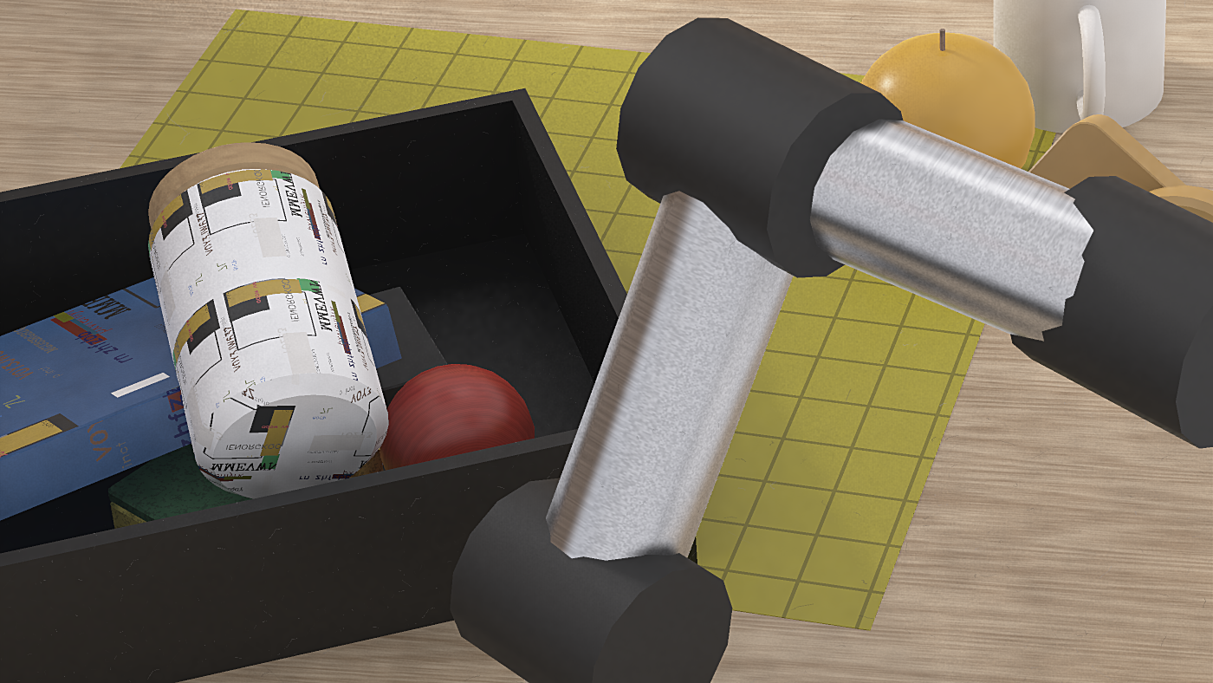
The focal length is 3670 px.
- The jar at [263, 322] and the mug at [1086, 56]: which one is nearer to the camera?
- In this photo, of the jar at [263, 322] and the mug at [1086, 56], the one closer to the camera is the jar.
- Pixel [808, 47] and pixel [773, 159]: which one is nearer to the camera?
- In this photo, of pixel [808, 47] and pixel [773, 159], the one closer to the camera is pixel [773, 159].
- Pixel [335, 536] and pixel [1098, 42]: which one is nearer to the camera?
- In this photo, of pixel [335, 536] and pixel [1098, 42], the one closer to the camera is pixel [335, 536].
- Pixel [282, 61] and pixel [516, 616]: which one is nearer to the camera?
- In this photo, of pixel [282, 61] and pixel [516, 616], the one closer to the camera is pixel [516, 616].
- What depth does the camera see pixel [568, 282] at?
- From where the picture was taken, pixel [568, 282] is about 1.59 m away.
